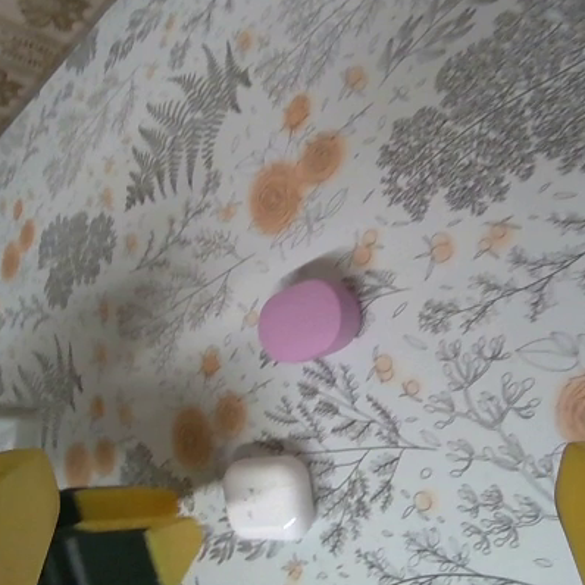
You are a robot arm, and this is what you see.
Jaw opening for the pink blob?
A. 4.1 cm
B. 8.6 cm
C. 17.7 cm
A.
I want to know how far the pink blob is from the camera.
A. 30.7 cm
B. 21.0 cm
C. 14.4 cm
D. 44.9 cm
A.
